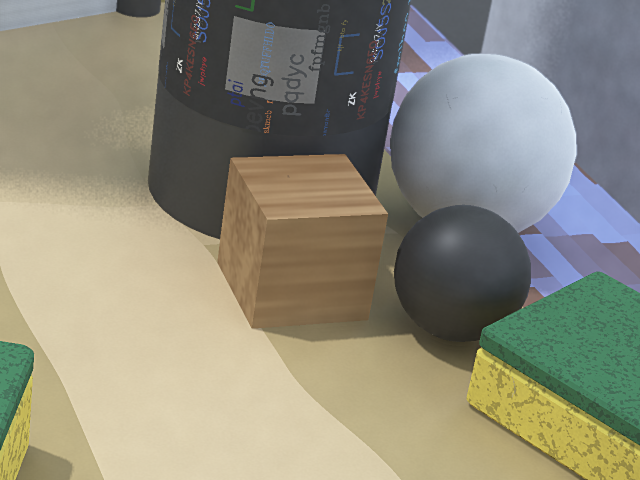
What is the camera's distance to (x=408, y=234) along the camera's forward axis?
45.2 centimetres

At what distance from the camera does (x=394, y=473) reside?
0.402 meters

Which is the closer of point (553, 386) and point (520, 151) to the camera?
point (553, 386)

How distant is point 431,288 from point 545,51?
695mm

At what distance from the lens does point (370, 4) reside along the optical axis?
459 mm

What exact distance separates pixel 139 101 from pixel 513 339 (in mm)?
206

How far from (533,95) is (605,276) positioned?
0.065 metres

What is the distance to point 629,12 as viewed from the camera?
1.007 m

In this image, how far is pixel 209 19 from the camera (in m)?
0.461

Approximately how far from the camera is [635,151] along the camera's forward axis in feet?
3.320

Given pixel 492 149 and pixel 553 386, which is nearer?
pixel 553 386

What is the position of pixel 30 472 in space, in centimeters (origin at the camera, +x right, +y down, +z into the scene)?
(-7.1, 5.7, 38.2)

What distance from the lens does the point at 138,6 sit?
0.634 m

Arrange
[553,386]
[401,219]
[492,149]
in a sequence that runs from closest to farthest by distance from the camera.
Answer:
[553,386] < [492,149] < [401,219]

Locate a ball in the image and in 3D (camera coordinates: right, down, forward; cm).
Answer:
[461,272], at (3.9, 0.9, 43.5)

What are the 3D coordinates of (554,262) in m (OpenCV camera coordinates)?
(0.077, 0.007, 0.513)

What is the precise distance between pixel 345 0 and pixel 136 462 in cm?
14.9

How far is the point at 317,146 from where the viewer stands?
0.476m
